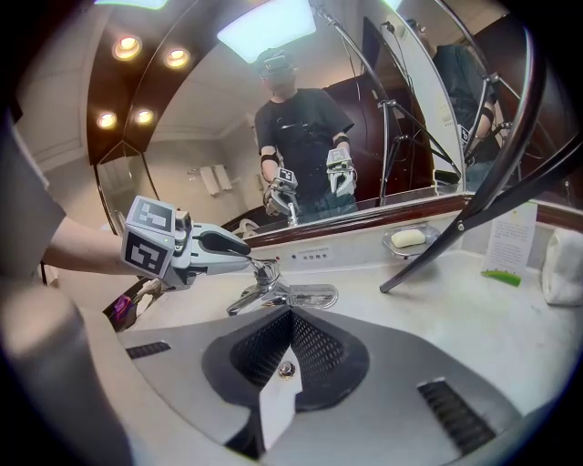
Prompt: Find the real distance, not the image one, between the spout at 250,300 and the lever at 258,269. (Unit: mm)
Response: 62 millimeters.

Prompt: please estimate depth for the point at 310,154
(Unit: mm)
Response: 740 millimeters.

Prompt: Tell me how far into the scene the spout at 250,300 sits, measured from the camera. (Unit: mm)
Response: 237 millimeters.

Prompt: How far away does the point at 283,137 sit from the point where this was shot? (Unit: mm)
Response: 742 millimeters.

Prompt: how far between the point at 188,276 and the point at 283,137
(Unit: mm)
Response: 881 millimeters.

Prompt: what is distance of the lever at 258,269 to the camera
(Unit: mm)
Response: 268 millimeters.

